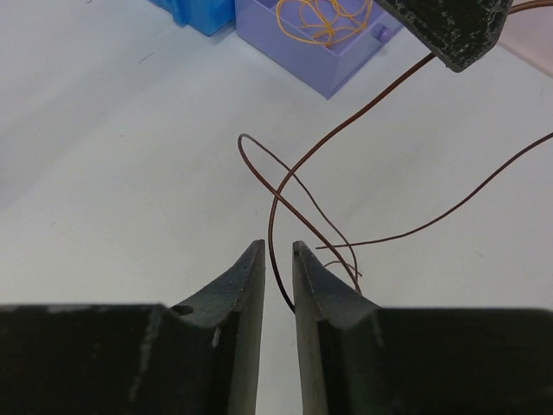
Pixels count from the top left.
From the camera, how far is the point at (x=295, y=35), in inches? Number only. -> 15.6
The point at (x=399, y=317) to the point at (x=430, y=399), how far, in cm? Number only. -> 0.7
